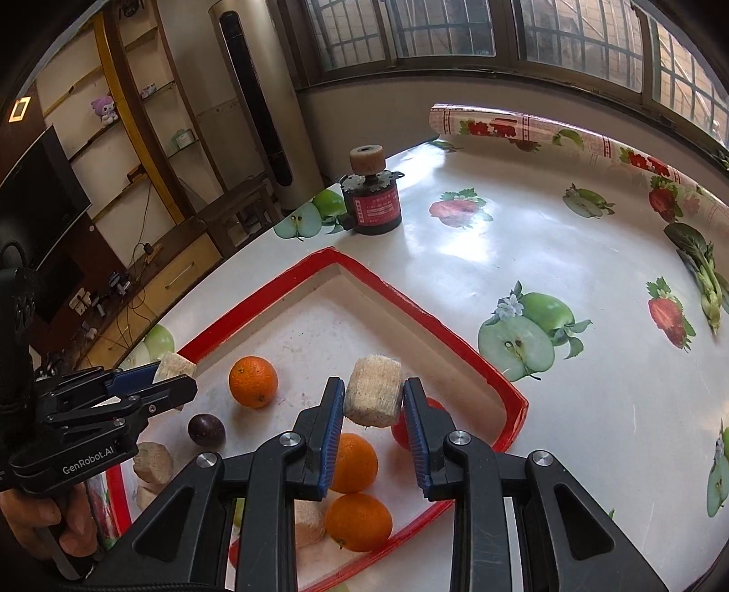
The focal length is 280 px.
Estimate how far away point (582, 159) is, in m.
0.296
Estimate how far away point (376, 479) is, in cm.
14.4
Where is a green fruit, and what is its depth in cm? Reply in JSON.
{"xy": [515, 346], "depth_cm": 18.2}
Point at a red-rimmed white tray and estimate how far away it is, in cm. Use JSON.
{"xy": [327, 313], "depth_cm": 23.1}
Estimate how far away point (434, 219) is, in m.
0.293
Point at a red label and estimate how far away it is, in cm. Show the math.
Location: (376, 210)
Endpoints: (356, 214), (399, 201)
Span in the image = sqrt((399 - 356)^2 + (214 - 201)^2) = 45 px
Actual span: about 4.6 cm
Depth = focal length * actual span / span in the image = 280 * 4.6 / 45 = 28.6 cm
